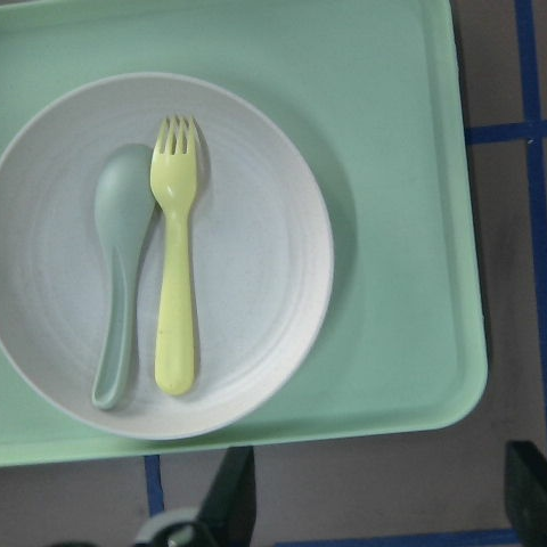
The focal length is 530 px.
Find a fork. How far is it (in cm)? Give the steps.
Pixel: (178, 295)
Endpoints: (176, 116), (176, 396)
Size in pixels = 396 - 116 = 280 px
Physical size ≈ 16.1 cm
Depth = focal length · physical size / size in pixels = 530 · 16.1 / 280 = 30.5 cm
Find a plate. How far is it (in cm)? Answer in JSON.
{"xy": [255, 251], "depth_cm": 31.0}
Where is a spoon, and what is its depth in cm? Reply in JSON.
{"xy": [119, 286], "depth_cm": 30.5}
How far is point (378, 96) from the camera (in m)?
0.308
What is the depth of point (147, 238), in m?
0.308
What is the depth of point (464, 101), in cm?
30.7
